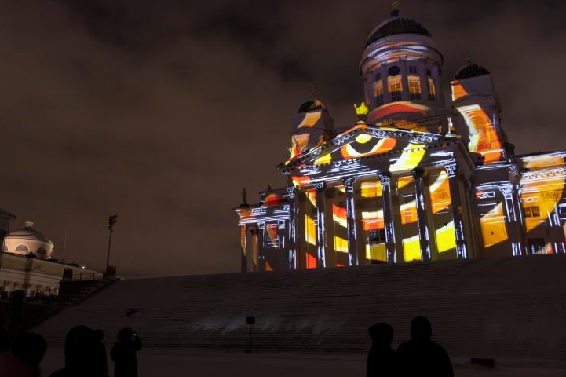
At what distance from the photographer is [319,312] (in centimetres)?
2845

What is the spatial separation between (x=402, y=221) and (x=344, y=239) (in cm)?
584

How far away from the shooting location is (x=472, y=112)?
186 feet

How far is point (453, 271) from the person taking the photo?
1298 inches

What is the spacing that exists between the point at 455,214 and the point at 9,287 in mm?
59575

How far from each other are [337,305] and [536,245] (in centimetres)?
2897

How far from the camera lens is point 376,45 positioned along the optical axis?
62.7 metres

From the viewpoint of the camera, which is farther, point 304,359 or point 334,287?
point 334,287

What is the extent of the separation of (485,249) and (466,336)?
28594 mm

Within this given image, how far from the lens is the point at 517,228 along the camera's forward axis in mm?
49008

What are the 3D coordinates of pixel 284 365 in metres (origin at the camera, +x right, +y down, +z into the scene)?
(0.02, 6.03, 18.74)

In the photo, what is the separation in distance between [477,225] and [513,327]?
2839 cm

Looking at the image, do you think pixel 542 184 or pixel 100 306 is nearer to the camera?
pixel 100 306

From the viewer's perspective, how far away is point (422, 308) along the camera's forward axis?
2687cm

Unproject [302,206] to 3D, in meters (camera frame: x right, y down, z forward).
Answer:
(1.79, 1.69, 50.76)

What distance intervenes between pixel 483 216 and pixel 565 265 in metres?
20.1

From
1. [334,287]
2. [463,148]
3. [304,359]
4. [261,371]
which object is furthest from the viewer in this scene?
[463,148]

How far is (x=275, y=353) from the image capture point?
24.4 m

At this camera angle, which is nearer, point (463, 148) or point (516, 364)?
point (516, 364)

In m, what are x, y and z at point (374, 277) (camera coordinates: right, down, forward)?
(5.60, 5.44, 33.89)

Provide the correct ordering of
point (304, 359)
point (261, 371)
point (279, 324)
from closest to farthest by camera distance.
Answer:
point (261, 371) → point (304, 359) → point (279, 324)

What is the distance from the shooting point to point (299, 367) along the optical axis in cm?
1800

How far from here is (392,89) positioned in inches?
2413
